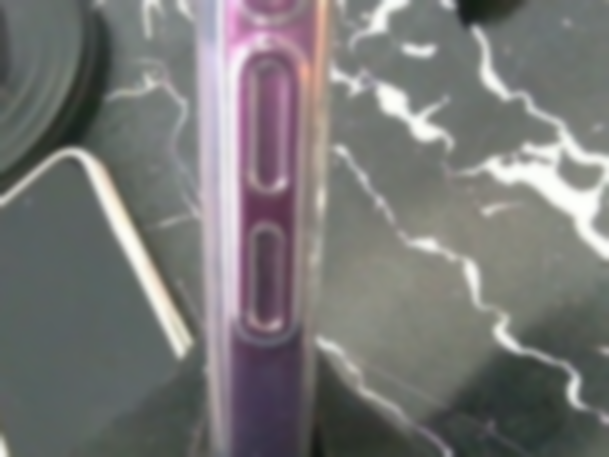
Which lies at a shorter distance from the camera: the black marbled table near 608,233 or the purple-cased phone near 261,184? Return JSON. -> {"result": "purple-cased phone"}
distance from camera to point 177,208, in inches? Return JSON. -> {"result_in": 9.9}
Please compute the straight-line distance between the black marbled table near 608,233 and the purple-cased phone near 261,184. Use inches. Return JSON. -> {"result_in": 6.2}
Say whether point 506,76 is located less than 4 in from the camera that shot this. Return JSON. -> {"result": false}
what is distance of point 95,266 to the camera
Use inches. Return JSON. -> {"result_in": 9.6}
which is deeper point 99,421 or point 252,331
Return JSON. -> {"result": "point 99,421"}
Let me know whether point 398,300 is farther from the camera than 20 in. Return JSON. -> {"result": false}
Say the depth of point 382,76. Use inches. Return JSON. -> {"result_in": 9.4}
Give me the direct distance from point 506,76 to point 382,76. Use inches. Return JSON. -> {"result_in": 1.6}
